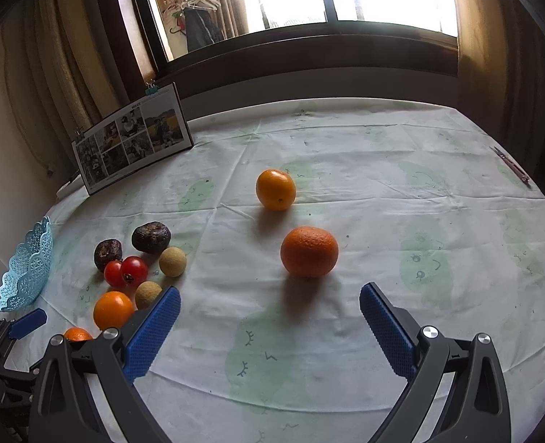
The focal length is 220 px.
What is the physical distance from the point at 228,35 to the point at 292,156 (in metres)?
2.06

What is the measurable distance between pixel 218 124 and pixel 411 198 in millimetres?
402

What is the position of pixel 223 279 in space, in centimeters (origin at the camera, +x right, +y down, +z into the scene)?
(-3.9, 4.6, 17.0)

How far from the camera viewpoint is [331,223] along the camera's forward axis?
188 millimetres

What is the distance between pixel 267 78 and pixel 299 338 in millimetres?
724

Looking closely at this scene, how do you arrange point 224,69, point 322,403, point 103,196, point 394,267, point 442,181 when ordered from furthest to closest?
point 224,69 > point 103,196 > point 442,181 > point 394,267 > point 322,403

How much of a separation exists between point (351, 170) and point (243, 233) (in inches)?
5.48

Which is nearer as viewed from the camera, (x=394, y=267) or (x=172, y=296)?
(x=172, y=296)

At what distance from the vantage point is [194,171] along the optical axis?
31.8cm

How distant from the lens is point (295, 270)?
145 mm

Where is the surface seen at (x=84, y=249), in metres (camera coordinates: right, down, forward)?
(-0.283, 0.043, 0.245)

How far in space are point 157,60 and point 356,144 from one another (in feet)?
3.01

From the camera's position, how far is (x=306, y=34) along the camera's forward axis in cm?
56.1

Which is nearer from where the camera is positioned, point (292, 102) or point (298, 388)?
point (298, 388)

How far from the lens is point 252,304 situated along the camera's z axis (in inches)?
5.89

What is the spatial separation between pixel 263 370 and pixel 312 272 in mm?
70

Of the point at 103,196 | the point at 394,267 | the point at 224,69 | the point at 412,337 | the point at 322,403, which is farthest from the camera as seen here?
the point at 224,69

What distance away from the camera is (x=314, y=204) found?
21.0cm

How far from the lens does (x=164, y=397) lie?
104 millimetres

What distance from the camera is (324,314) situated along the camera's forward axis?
0.13 m

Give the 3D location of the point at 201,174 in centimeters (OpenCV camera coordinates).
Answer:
(-10.2, -6.7, 30.3)

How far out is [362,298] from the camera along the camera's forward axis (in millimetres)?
107

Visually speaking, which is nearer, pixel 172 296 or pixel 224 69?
pixel 172 296
